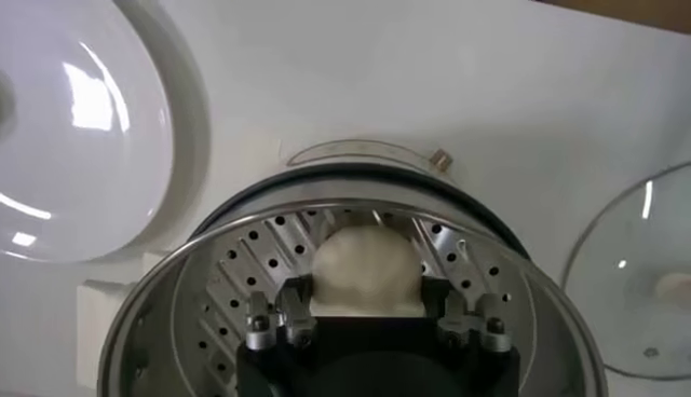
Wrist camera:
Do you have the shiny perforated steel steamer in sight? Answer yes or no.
Yes.

